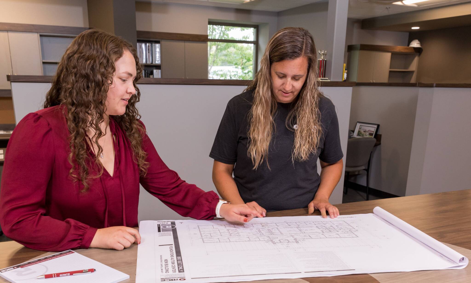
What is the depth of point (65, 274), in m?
0.81
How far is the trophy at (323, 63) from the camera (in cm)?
332.0
